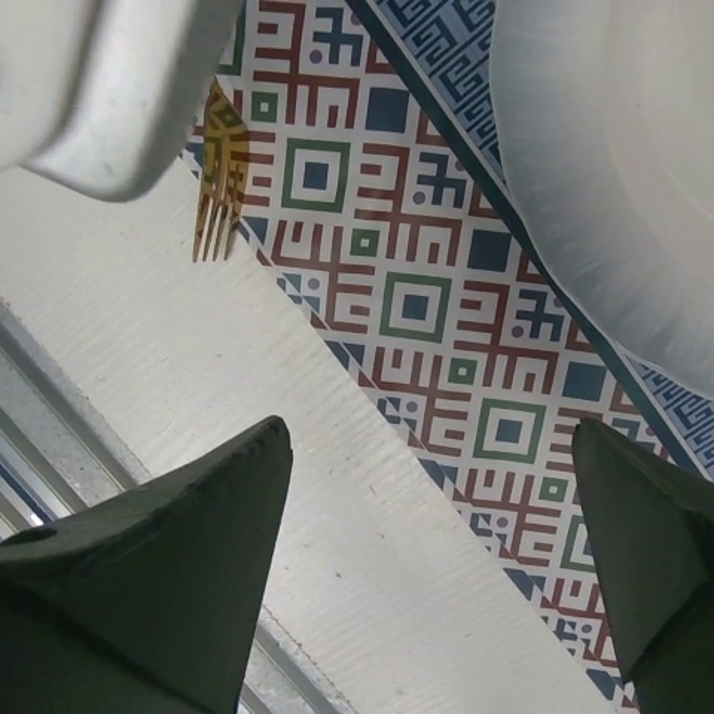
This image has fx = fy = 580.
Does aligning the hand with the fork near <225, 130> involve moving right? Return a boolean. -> False
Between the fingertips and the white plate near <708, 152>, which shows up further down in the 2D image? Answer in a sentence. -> The fingertips are further down in the 2D image.
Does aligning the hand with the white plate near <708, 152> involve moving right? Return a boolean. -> True
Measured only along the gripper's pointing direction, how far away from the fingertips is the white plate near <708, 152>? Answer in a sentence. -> Counting only the direction the gripper points, the white plate near <708, 152> is ahead of the jaw tips by 9.4 cm.
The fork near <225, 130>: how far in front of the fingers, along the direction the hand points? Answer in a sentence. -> Measured along the approach axis, the fingertips are short of the fork near <225, 130> by 12.2 cm.
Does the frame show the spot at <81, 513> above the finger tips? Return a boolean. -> False.
